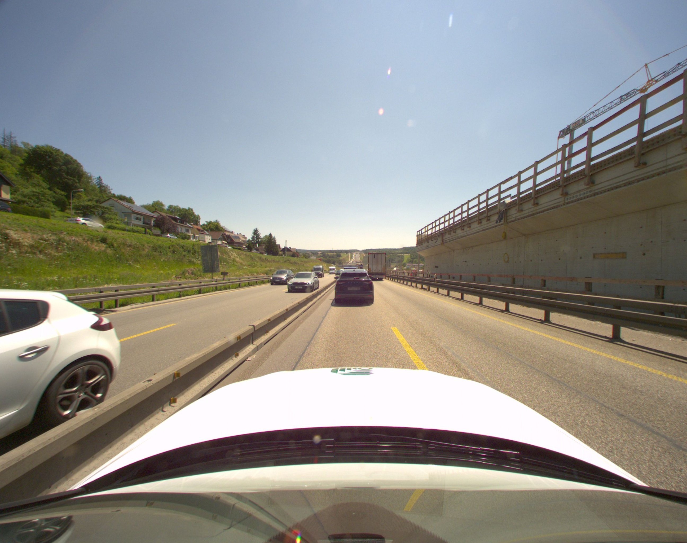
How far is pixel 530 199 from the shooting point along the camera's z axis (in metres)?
12.3

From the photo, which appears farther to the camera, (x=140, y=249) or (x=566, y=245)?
(x=140, y=249)

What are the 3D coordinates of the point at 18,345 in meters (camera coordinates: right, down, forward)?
(-2.87, 0.64, 2.23)

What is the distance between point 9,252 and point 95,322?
3052 cm

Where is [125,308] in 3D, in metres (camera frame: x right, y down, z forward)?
(-2.97, 0.51, 3.43)

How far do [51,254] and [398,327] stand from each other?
113ft

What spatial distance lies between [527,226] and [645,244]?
511cm

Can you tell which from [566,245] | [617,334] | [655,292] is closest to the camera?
[617,334]

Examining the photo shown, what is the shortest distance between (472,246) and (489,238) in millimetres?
3392

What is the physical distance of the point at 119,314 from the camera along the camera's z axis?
3.28m

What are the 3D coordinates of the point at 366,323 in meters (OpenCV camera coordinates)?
(0.53, 1.52, 7.37)

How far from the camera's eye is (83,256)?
85.3ft

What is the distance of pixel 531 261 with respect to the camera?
13867 mm

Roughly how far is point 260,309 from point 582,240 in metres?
13.7

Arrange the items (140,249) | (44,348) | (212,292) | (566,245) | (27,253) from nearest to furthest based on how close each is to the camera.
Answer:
1. (44,348)
2. (566,245)
3. (212,292)
4. (27,253)
5. (140,249)

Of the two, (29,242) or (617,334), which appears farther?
(29,242)

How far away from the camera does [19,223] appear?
2568 centimetres

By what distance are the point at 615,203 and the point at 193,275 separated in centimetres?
3492

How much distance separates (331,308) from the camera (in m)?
10.6

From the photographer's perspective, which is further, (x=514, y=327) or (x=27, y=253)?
(x=27, y=253)

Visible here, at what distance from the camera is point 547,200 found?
11284 mm

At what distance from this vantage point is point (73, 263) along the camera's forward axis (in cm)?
2456

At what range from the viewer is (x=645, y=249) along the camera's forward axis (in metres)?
8.46
